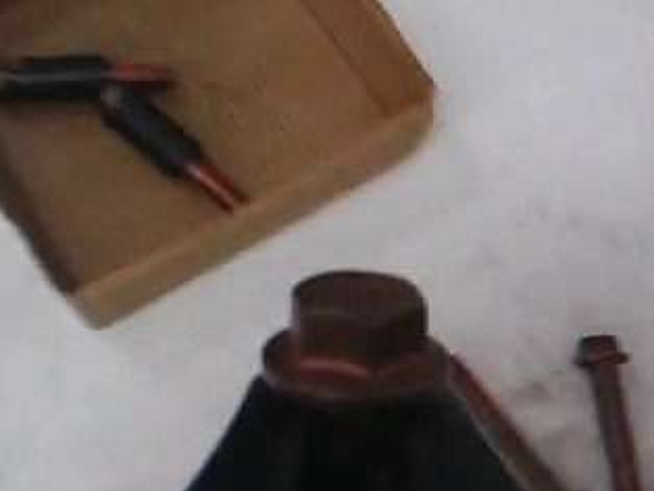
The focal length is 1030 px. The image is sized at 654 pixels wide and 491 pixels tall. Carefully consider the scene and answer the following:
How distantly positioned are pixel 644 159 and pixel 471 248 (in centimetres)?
8.7

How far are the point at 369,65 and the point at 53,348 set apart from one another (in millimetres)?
174

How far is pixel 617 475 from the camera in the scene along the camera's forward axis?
385 mm

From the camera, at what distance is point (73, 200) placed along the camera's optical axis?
0.415 m

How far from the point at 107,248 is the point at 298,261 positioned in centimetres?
7.6

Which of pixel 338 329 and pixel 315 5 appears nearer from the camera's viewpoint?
pixel 338 329

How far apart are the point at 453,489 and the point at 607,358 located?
1.053 feet

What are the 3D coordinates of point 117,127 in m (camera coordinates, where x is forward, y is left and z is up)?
(0.415, 0.085, 0.048)

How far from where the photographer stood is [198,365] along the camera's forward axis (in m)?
0.397

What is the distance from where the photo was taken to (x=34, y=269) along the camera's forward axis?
0.406 meters

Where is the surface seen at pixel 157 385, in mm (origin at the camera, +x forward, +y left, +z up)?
(393, 64, -52)

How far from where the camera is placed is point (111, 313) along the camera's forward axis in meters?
0.389

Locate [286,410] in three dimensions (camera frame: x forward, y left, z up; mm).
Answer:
(103, 4, -16)

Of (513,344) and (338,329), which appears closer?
(338,329)

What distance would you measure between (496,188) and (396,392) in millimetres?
333

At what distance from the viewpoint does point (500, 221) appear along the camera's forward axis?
423 mm

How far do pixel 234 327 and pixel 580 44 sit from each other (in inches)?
7.83

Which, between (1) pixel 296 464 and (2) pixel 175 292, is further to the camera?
(2) pixel 175 292

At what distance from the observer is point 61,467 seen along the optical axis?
382mm

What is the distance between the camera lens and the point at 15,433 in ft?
1.263

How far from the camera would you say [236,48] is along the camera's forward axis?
1.449 ft
